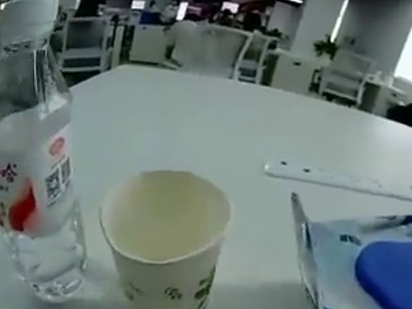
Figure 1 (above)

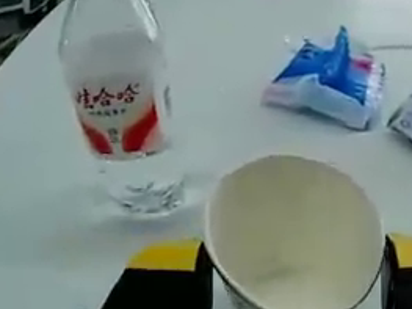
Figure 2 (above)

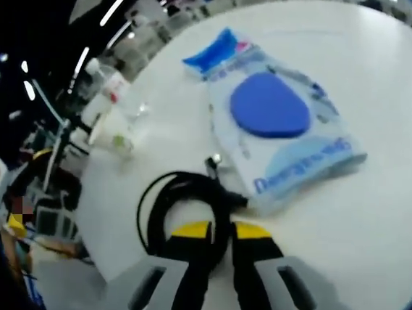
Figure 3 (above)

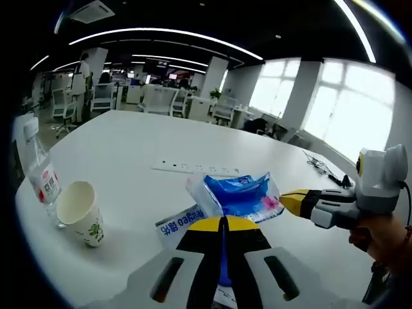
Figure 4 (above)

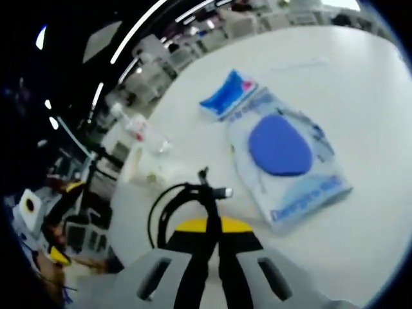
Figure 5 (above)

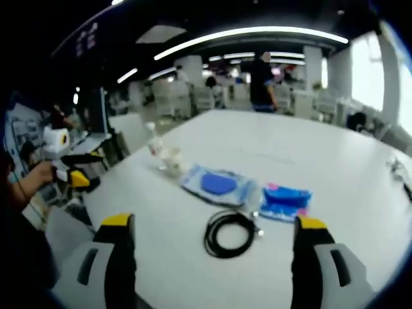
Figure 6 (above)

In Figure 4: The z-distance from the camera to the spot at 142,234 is 168 mm.
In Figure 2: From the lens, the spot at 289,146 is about 266 mm away.
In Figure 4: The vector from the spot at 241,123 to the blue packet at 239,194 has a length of 3111 mm.
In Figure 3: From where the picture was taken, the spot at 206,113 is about 206 mm away.
